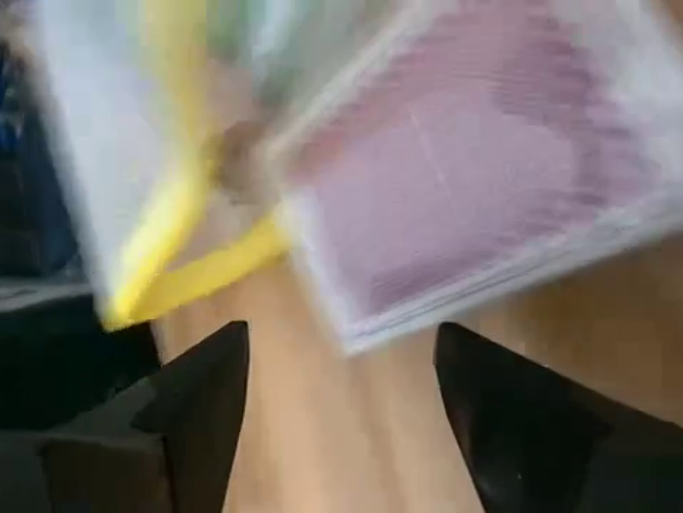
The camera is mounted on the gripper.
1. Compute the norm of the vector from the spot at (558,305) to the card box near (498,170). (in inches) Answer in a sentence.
The 3D distance between the spot at (558,305) and the card box near (498,170) comes to 1.3 in.
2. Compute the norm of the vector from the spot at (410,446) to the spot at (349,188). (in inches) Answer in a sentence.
The 3D distance between the spot at (410,446) and the spot at (349,188) comes to 3.0 in.
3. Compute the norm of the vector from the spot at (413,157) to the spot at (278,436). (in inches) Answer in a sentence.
The 3D distance between the spot at (413,157) and the spot at (278,436) comes to 4.7 in.
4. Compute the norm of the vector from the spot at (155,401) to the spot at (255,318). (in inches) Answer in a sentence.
The 3D distance between the spot at (155,401) and the spot at (255,318) comes to 4.5 in.
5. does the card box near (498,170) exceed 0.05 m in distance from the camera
Yes
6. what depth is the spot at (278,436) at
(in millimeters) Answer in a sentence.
From the viewpoint of this photo, the spot at (278,436) is 179 mm away.
